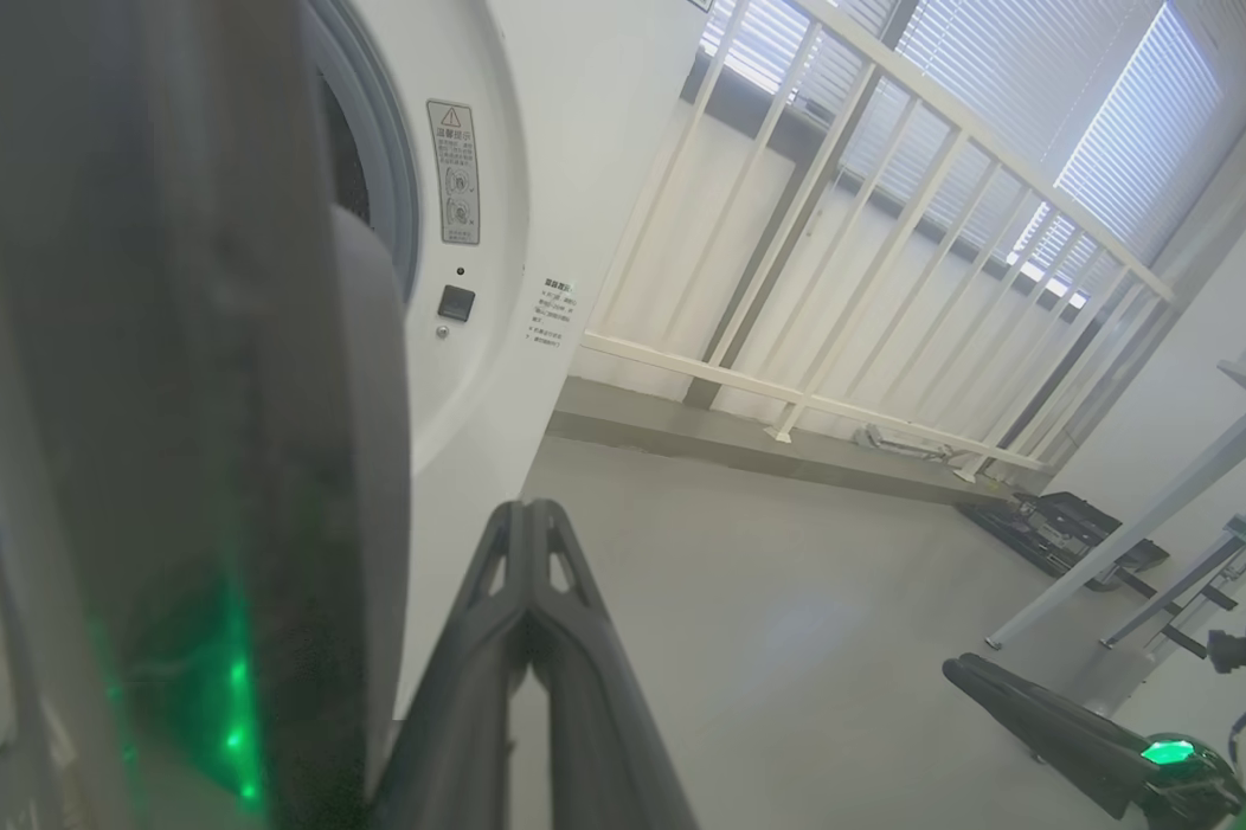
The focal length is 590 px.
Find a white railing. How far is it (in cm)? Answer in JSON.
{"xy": [1041, 353], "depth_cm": 165.9}
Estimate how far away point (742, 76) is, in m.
1.176
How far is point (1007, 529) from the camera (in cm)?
167.5
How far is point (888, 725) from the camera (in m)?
0.870
